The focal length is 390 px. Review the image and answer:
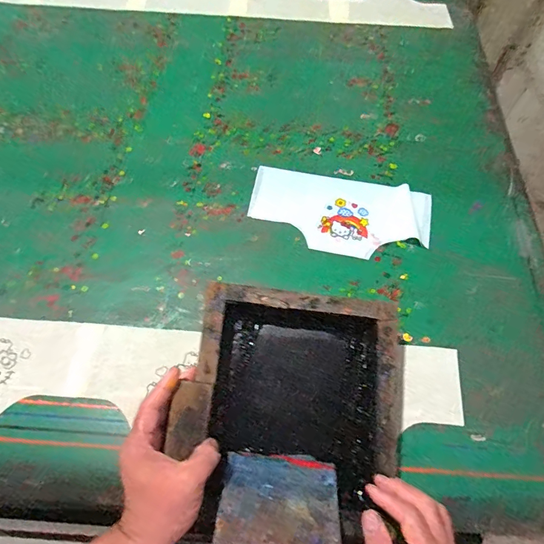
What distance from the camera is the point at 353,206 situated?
0.666 metres

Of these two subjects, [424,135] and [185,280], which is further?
[424,135]

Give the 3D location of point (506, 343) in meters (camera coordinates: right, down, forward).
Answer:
(0.347, 0.106, 0.580)

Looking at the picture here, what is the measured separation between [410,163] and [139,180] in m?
0.490

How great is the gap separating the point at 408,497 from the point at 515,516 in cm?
18.4

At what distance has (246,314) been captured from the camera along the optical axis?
50.8 centimetres

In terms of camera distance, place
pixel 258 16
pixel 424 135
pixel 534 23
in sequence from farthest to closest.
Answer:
pixel 534 23
pixel 258 16
pixel 424 135

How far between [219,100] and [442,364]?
0.625 meters

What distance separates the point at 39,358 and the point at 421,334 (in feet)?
1.767

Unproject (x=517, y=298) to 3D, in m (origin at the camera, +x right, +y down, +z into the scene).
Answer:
(0.381, 0.042, 0.609)

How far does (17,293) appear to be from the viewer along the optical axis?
0.571 meters

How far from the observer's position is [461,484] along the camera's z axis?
0.476m

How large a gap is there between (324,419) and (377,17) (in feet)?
3.048

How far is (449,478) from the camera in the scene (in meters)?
0.479

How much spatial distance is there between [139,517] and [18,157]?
644mm

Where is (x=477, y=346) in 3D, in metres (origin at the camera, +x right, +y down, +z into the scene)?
(0.300, 0.109, 0.574)

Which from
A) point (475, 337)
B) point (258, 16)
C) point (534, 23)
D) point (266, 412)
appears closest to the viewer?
point (266, 412)

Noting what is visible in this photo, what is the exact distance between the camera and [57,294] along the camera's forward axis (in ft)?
1.908

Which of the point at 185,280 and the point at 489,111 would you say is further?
the point at 489,111

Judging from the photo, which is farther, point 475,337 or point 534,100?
point 534,100

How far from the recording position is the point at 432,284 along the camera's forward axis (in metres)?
0.609

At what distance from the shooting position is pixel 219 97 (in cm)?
78.4

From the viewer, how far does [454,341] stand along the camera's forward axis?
0.575 m
